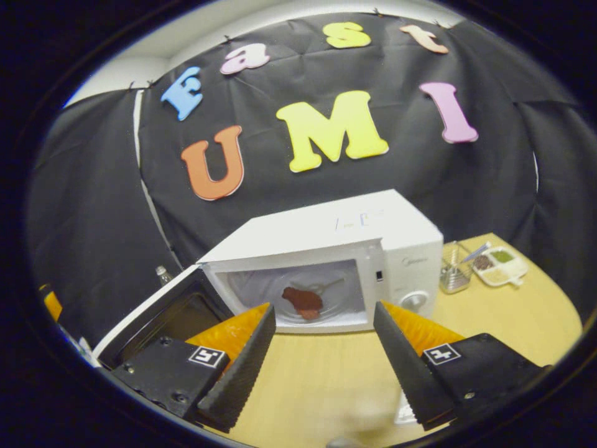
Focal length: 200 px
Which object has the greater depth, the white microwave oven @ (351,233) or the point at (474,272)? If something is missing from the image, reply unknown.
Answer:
the point at (474,272)
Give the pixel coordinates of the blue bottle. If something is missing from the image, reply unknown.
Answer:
unknown
